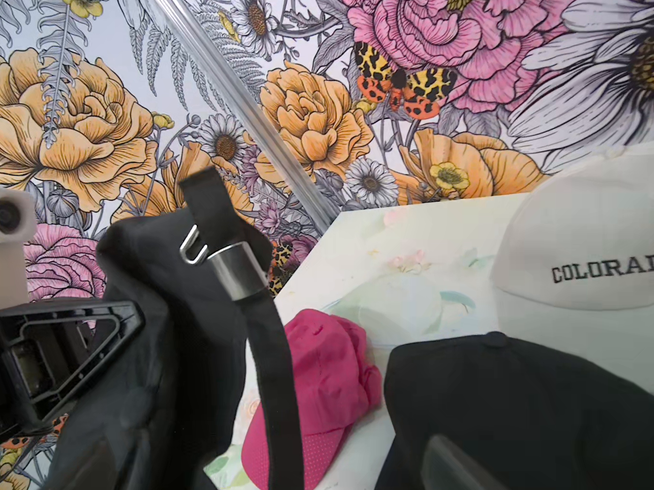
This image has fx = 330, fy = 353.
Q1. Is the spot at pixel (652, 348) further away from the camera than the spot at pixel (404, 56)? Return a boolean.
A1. false

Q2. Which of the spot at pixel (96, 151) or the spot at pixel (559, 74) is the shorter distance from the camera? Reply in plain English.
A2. Looking at the spot at pixel (96, 151) and the spot at pixel (559, 74), the camera sits closer to the spot at pixel (559, 74).

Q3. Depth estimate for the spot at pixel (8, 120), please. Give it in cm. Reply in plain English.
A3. Looking through the camera, the spot at pixel (8, 120) is about 46.7 cm away.

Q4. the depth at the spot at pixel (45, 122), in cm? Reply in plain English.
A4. From the look of it, the spot at pixel (45, 122) is 49.8 cm from the camera.

